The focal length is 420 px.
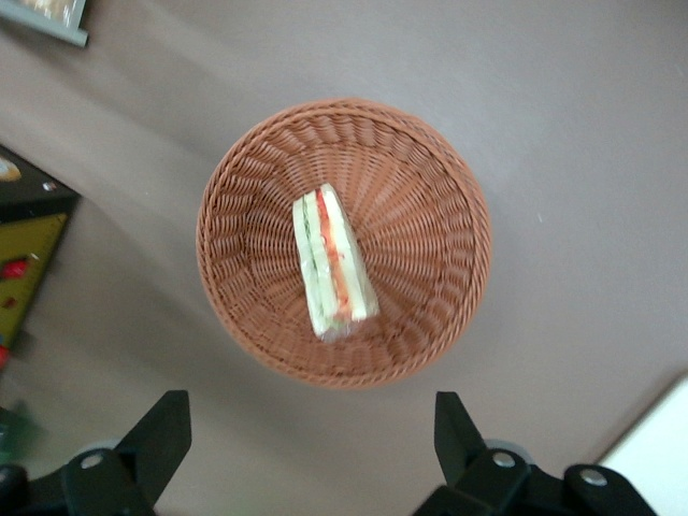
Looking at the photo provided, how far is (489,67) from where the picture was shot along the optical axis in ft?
1.347

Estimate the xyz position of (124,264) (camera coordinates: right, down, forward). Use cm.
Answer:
(-26.7, 0.2, 49.7)

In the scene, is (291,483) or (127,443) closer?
(127,443)

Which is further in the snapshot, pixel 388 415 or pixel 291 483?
pixel 291 483

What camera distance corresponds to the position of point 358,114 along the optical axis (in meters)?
0.378

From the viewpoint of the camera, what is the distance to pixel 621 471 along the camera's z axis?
504 mm

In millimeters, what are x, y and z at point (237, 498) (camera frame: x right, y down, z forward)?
(-151, 322, 568)

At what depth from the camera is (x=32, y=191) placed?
0.423m

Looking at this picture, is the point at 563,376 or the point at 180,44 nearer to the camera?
the point at 180,44

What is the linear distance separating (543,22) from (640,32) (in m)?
0.089

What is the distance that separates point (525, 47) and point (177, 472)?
66.1 cm

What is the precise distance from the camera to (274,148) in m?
0.415

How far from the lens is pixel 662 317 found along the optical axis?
457 millimetres

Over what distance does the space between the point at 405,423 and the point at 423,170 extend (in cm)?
30.8

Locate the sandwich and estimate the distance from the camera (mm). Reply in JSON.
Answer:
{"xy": [334, 263], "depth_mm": 377}

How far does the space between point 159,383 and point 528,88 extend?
1.797 ft

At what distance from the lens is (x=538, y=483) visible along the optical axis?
101mm

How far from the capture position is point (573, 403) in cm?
49.2
